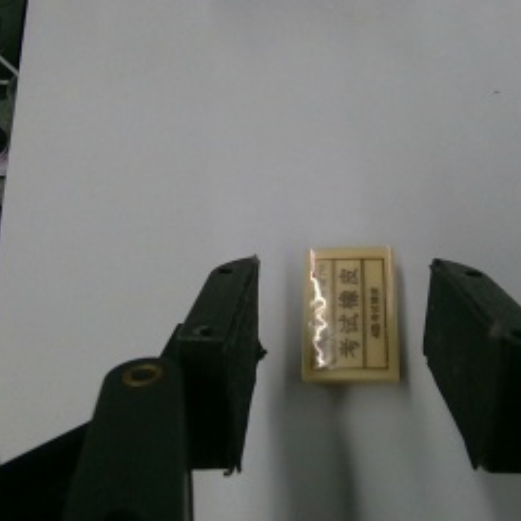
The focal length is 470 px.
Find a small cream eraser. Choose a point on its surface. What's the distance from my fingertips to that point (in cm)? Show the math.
Where the fingertips would meet: at (334, 287), depth ≈ 11.2 cm
Small cream eraser: at (350, 346), depth ≈ 11.1 cm
Ahead = object depth − fingertip depth = 11.1 − 11.2 = -0.1 cm
Right of the fingertips ≈ 0.4 cm
Down from the fingertips ≈ 1.4 cm
Straight-line distance = √(ahead² + right² + down²) = √((-0.1)² + 0.4² + 1.4²) = 1.5 cm
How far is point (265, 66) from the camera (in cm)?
15.9
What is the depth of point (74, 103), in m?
0.165
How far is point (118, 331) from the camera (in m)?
0.134
